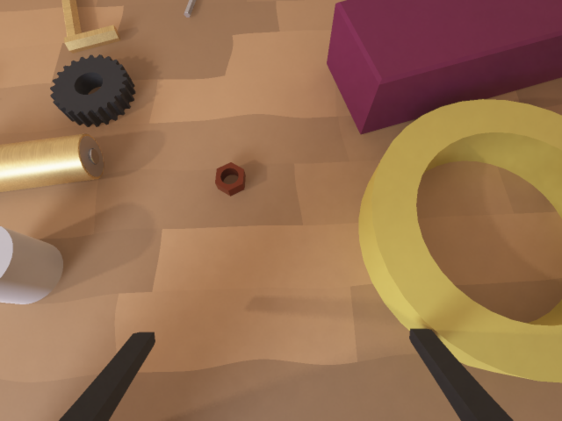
Q1. the depth at the cap at column 27, row 267 (cm)? Format: JSON
A1. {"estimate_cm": 12.0}

Q2. what is distance between the spot at column 21, row 401 and the cap at column 27, row 267
Use cm. Format: JSON
A2. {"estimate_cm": 5.2}

Q3. Compute the depth difference, the hex key at column 87, row 39 minus the nut at column 227, row 172. Use cm. Format: JSON
A3. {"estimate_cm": 2.8}

Q4. Give me the direct distance from the gear at column 88, row 81 to the hex key at column 87, row 39. Use cm. Format: JSON
A4. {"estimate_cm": 3.0}

Q5. what is distance of the block at column 438, row 53 to the camera
Use cm. Format: JSON
A5. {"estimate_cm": 13.0}

Q6. distance camera the spot at column 21, row 401
Use cm. Format: JSON
A6. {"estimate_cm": 12.2}

Q7. is the gear at column 88, row 81 nearer to camera compared to the battery at column 49, row 162
Format: JSON
A7. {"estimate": false}

Q8. Tell me how far into the scene the spot at column 116, row 9 sits, measured from the camera. Use cm. Format: JSON
A8. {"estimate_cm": 19.7}

